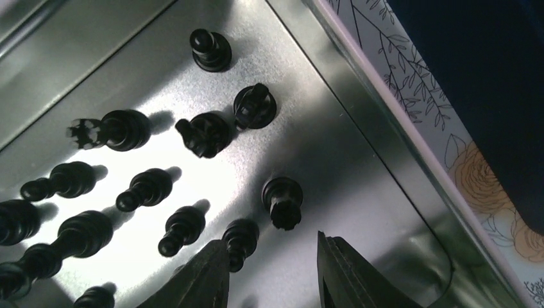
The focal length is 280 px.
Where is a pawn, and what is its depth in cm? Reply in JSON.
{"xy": [70, 182], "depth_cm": 11.5}
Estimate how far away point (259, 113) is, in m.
0.10
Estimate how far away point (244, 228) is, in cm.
12.3
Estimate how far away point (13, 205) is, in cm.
12.1
